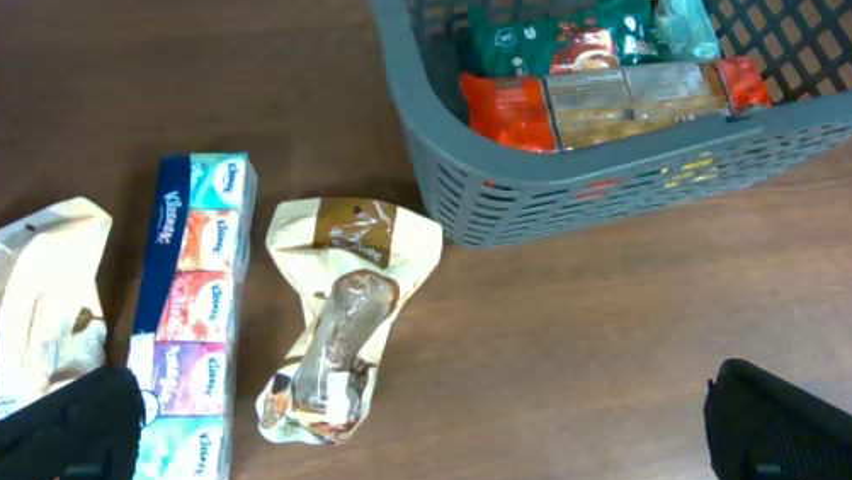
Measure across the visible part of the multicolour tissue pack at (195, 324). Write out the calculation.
True size: about 7.5 cm
Endpoints: (135, 319), (236, 329)
Apparent size = sqrt((236 - 135)^2 + (329 - 319)^2) = 101 px
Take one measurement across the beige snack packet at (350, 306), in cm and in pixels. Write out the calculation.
True size: about 19.2 cm
Endpoints: (343, 441), (356, 200)
Apparent size = sqrt((356 - 343)^2 + (441 - 200)^2) = 241 px
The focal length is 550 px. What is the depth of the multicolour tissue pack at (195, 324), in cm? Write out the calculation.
Depth = focal length * true size / apparent size = 550 * 7.5 / 101 = 40.8 cm
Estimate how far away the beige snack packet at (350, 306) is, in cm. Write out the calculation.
Depth = focal length * true size / apparent size = 550 * 19.2 / 241 = 43.8 cm
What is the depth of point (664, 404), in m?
0.488
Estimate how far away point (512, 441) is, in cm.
46.4
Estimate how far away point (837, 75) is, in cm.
47.2
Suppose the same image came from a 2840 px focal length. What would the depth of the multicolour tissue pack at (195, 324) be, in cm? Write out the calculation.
Depth = focal length * true size / apparent size = 2840 * 7.5 / 101 = 210.9 cm
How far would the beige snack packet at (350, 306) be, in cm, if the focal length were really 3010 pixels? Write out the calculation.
Depth = focal length * true size / apparent size = 3010 * 19.2 / 241 = 239.8 cm
